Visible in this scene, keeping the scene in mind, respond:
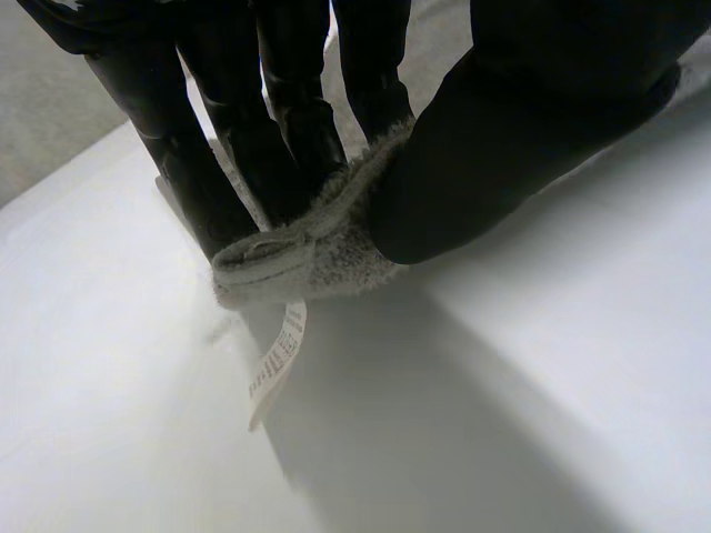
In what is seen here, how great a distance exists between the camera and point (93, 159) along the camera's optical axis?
1.981 ft

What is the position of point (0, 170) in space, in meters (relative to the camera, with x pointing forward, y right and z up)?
(0.615, -0.507, 0.142)

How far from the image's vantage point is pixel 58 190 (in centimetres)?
57.4

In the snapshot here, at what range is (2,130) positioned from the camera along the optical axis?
596mm

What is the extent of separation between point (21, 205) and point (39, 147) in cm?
9.4

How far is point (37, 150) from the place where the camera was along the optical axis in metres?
0.624

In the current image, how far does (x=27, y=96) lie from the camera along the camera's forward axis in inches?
23.28

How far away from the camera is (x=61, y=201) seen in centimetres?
49.9

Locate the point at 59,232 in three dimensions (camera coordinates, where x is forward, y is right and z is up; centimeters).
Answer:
(44.4, -30.5, 3.9)

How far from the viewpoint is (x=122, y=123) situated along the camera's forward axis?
658 millimetres

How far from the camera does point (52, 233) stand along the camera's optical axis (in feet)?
1.472

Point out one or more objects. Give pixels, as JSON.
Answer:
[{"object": "thin white printed label", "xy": [277, 362]}]
